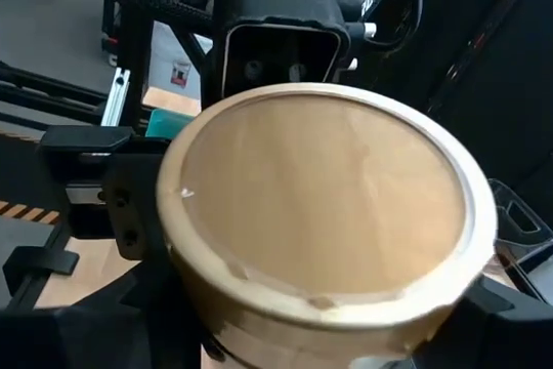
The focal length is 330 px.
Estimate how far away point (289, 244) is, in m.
0.058
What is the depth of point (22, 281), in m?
0.314
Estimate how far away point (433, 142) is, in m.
0.075
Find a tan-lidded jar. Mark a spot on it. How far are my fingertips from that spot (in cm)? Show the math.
Where the fingertips would meet: at (296, 244), depth: about 10.9 cm
Tan-lidded jar: at (326, 198), depth: about 6.5 cm
Ahead = object depth - fingertip depth = 6.5 - 10.9 = -4.4 cm
Right of the fingertips: about 0.2 cm
Down from the fingertips: about -1.6 cm
Distance = sqrt(ahead^2 + right^2 + down^2) = sqrt((-4.4)^2 + 0.2^2 + (-1.6)^2) = 4.7 cm
